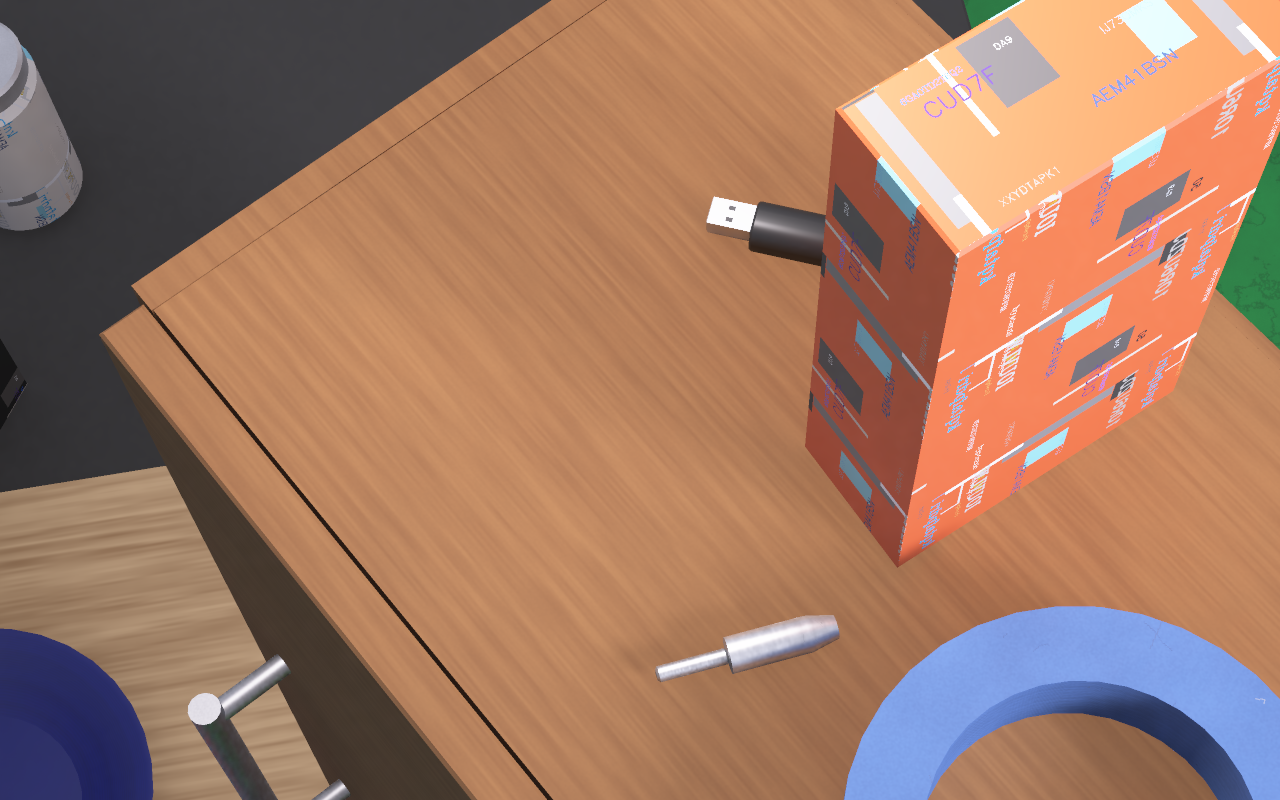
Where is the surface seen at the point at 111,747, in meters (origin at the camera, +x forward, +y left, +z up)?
(1.119, 0.251, -0.165)

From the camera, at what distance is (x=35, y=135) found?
3.919 feet

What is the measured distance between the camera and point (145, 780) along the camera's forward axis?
3.619 ft

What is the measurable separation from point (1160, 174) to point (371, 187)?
0.242m

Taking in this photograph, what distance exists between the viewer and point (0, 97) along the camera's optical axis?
1.156 metres

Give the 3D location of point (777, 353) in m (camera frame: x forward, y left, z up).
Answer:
(0.611, -0.036, 0.012)

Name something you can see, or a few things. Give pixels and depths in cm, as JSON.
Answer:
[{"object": "box", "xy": [1028, 245], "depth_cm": 45.7}]

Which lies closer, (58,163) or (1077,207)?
(1077,207)

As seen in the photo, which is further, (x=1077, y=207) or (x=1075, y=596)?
(x=1075, y=596)

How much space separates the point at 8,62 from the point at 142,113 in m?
0.135

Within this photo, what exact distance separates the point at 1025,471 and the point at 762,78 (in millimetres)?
138

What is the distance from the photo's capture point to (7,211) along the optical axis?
1236 millimetres

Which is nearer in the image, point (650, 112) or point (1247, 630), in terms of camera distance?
point (1247, 630)

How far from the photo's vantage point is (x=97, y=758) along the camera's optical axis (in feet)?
3.683

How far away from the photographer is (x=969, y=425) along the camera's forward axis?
526mm

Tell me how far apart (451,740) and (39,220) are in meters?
0.755

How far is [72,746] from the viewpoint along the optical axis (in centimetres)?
112.9

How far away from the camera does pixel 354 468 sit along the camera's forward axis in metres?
0.600
